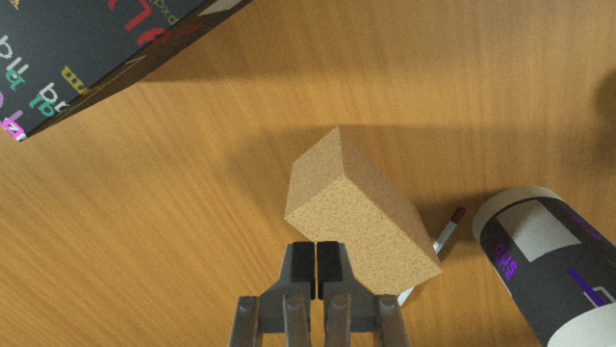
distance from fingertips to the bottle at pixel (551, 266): 154 millimetres.
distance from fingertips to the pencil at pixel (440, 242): 178 millimetres.
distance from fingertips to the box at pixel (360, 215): 55 millimetres.
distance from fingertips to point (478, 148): 163 millimetres.
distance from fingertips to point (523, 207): 179 millimetres.
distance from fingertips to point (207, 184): 151 millimetres.
